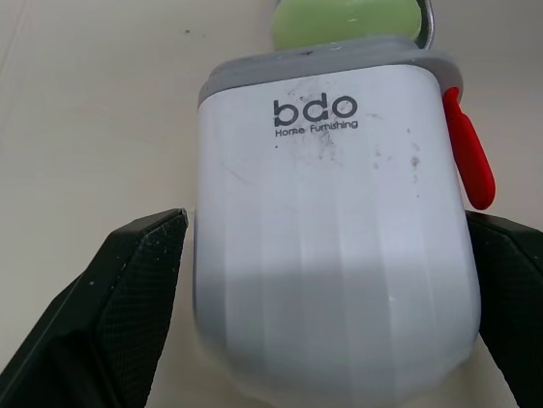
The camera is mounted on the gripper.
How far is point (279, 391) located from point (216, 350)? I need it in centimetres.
around 1.4 centimeters
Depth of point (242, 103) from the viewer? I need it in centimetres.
around 9.1 centimeters
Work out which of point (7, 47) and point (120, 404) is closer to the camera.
point (120, 404)
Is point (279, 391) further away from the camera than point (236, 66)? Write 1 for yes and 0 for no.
0
